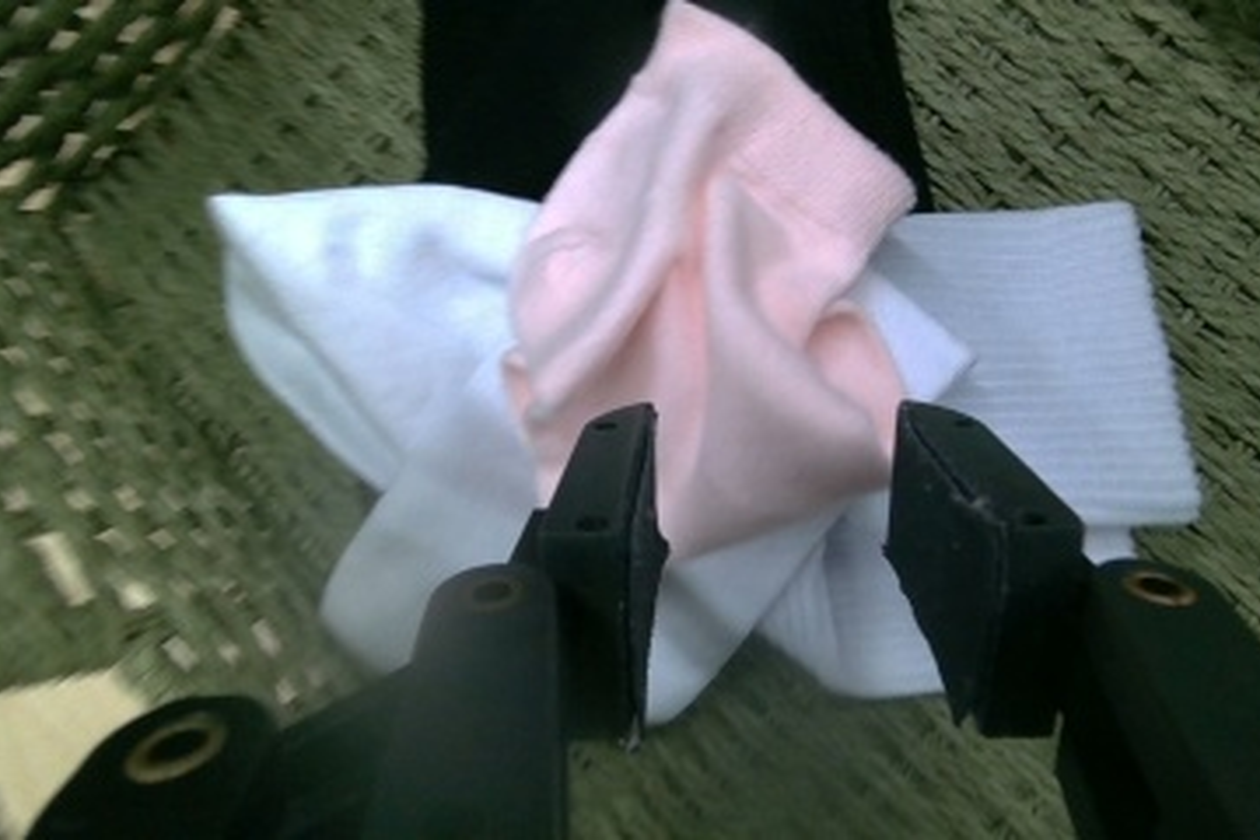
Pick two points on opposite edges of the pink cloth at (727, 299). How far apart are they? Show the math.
Actual size ~ 7.6 cm
Endpoints: (539, 215), (897, 375)
Size in pixels = sqrt((897 - 539)**2 + (375 - 215)**2) = 392 px
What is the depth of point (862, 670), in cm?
16.3
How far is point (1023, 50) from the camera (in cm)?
17.8
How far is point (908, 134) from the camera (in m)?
0.18
